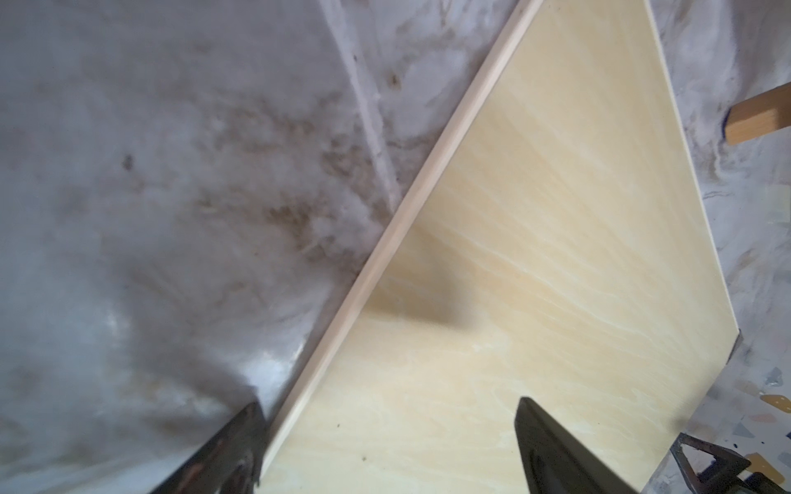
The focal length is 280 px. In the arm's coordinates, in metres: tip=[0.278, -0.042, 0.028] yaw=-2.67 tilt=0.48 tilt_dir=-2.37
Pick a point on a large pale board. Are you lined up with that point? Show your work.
Large pale board: pixel (550, 290)
Where the gripper would land: (373, 376)
Gap right in the image ≈ 0.094 m
Gap up in the image ≈ 0.016 m
Image right, in the arm's axes = (cos(yaw), sin(yaw)) = (cos(-2.67), sin(-2.67)) = (-0.891, -0.454)
Image up, in the arm's axes = (-sin(yaw), cos(yaw)) = (0.454, -0.891)
Move = gap right × image right + gap up × image up = 0.094 × (-0.891, -0.454) + 0.016 × (0.454, -0.891) = (-0.076, -0.057) m
New position = tip + move = (0.278, -0.042) + (-0.076, -0.057) = (0.202, -0.099) m
Distance to move = √((-0.076)² + (-0.057)²) = 0.095 m
Lined up (within 0.02 m)? 0.095 ≥ 0.02, so no
